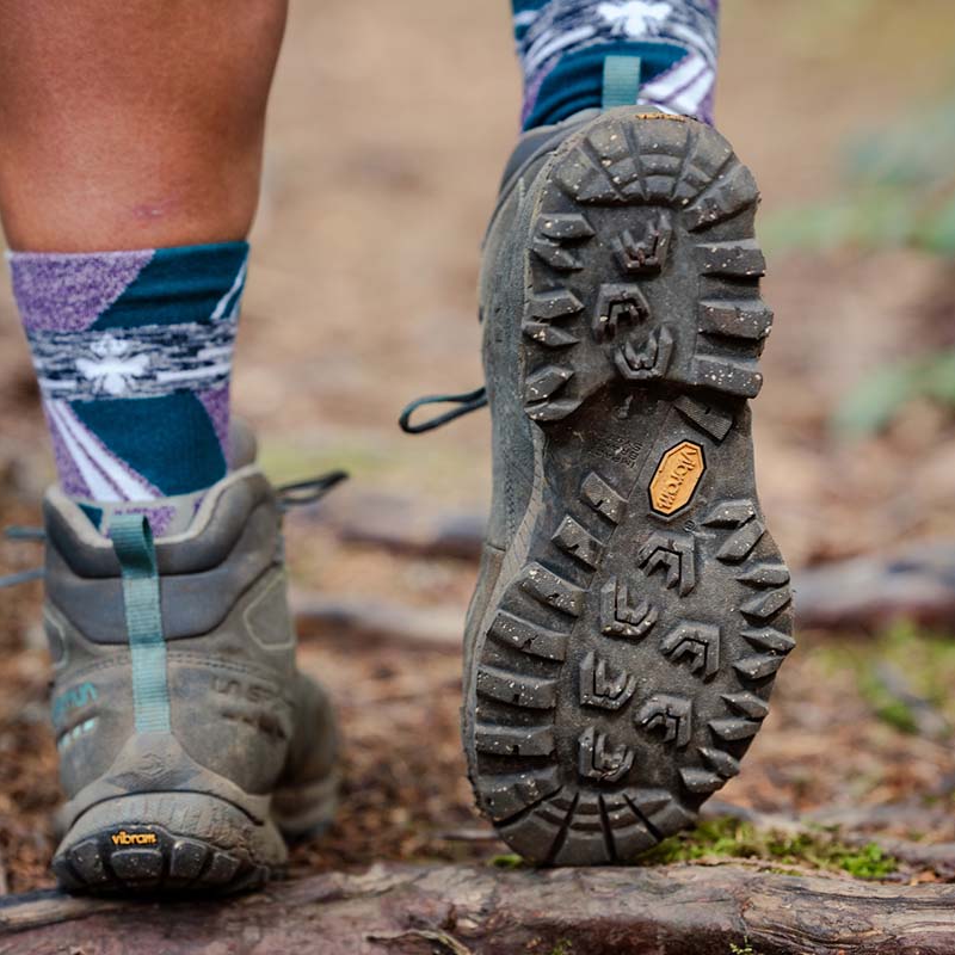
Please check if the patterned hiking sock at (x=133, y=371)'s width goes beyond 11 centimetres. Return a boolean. False
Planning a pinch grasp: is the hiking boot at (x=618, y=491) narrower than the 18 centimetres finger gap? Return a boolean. True
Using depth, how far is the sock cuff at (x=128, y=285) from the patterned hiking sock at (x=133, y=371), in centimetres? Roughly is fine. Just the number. 3
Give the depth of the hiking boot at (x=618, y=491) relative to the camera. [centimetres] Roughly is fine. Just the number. 65
